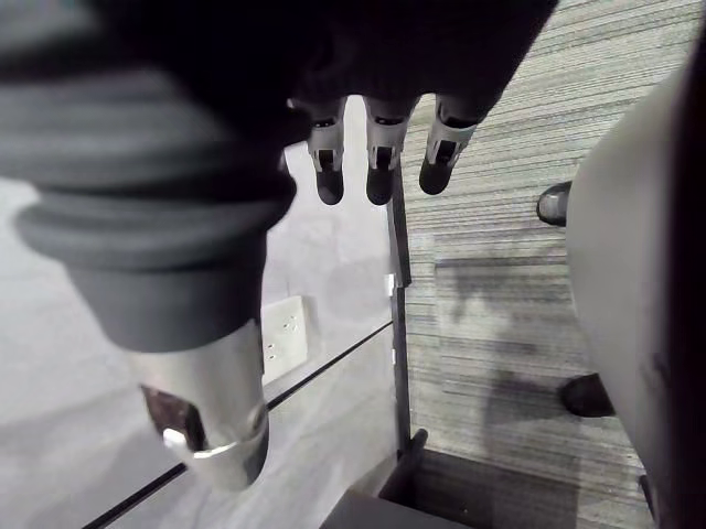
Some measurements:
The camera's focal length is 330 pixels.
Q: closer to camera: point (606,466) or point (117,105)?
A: Point (117,105) is in front.
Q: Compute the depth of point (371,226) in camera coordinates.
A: 55.5 centimeters, roughly.
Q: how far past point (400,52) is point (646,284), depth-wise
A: Approximately 7.1 centimeters.
